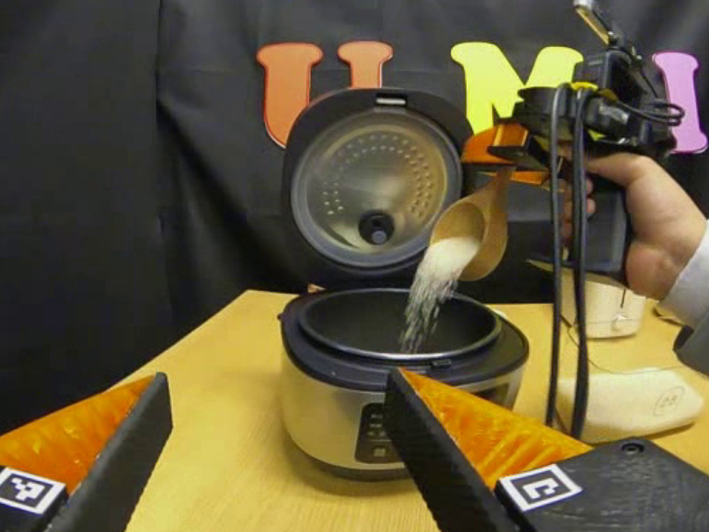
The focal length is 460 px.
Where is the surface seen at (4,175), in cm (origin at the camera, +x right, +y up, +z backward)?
(-65.1, 16.2, -64.7)

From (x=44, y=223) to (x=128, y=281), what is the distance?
0.270m

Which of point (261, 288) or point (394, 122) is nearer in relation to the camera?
point (394, 122)

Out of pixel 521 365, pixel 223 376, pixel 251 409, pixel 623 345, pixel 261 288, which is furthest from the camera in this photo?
pixel 261 288

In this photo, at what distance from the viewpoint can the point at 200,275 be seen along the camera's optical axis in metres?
1.095

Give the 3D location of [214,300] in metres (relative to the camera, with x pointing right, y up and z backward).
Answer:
(-0.350, -0.107, -1.115)

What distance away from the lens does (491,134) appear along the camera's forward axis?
0.332m

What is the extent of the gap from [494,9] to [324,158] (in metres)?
0.849

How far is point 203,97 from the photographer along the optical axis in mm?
967

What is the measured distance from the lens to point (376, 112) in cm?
43.6

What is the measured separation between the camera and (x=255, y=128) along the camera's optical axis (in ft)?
3.289

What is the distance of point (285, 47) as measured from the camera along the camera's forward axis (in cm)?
96.4

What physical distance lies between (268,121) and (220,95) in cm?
14.1

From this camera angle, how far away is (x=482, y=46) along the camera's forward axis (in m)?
0.956

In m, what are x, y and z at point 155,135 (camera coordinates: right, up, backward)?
(-0.477, 0.345, -0.964)

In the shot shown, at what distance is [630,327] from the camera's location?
2.259 ft

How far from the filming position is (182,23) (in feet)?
2.993

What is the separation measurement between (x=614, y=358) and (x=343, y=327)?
19.28 inches

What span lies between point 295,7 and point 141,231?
743 mm

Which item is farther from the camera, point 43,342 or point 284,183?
point 43,342

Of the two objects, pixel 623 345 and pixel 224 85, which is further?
pixel 224 85

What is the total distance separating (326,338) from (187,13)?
1.017 meters

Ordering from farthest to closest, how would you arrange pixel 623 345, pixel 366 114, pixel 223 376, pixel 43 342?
pixel 43 342 → pixel 623 345 → pixel 223 376 → pixel 366 114
